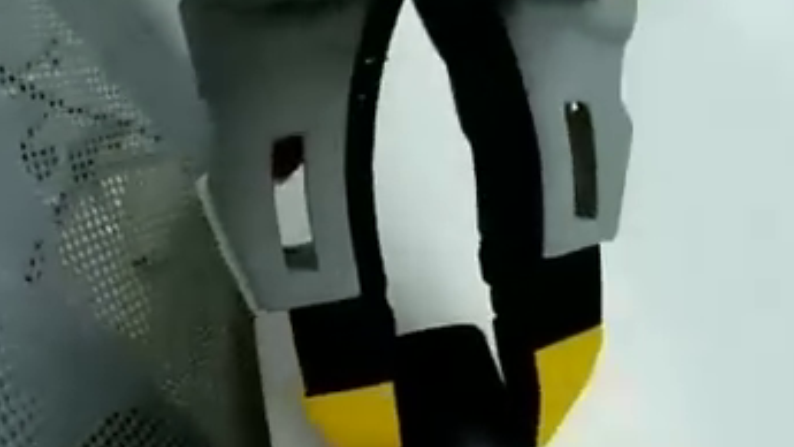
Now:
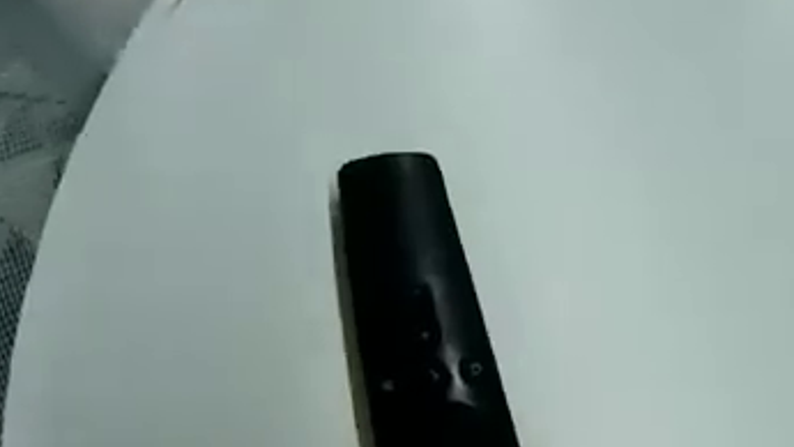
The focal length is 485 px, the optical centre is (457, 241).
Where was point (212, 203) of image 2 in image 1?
hidden
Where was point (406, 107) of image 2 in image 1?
[636, 188]
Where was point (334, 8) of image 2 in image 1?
hidden
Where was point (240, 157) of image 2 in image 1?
hidden
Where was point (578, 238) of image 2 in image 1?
[789, 298]
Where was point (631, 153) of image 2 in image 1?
[790, 224]
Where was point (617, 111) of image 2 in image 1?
[769, 188]
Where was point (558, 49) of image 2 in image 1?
[709, 129]
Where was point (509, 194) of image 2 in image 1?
[741, 268]
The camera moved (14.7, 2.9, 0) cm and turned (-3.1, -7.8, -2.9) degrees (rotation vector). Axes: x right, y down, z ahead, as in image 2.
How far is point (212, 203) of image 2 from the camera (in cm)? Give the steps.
In image 1: hidden, so can't triangulate
Estimated depth ≈ 18.4 cm
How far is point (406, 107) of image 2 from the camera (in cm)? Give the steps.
In image 1: (636, 188)
Lens distortion: too large to triangulate
Estimated depth ≈ 21.8 cm
